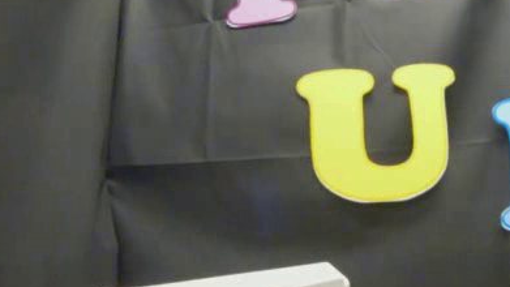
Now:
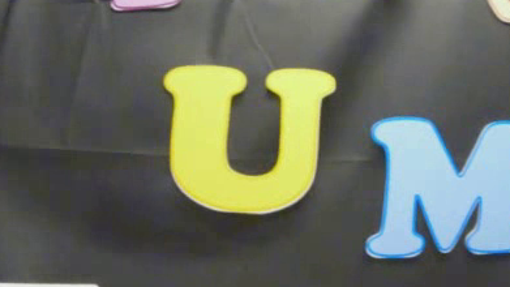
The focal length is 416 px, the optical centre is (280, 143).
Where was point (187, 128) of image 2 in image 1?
[324, 129]
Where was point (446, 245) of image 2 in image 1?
out of view
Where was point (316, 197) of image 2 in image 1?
[450, 180]
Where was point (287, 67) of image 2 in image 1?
[408, 64]
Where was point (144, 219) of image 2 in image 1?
[289, 219]
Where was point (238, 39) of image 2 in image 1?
[357, 43]
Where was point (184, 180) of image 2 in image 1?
[328, 177]
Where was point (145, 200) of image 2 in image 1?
[289, 200]
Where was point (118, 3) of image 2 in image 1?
[233, 20]
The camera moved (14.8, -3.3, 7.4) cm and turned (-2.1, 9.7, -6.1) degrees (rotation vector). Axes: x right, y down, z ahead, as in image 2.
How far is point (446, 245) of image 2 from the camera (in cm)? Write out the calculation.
In image 1: out of view, so can't triangulate
Depth by eye ≈ 79.3 cm
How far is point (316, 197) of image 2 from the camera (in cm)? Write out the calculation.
In image 1: (450, 180)
Lens distortion: too large to triangulate
Depth by eye ≈ 83.6 cm
